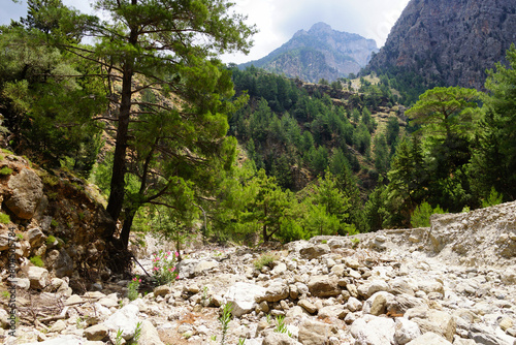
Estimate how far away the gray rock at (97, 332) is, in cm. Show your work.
Opposite edges: (83, 332), (108, 332)
Real span ≈ 29.2 cm
Span in the image = 108 - 83 = 25 px
Focal length ≈ 260 px
Distance = focal length * real span / span in the image = 260 * 29.2 / 25 = 303.7 cm
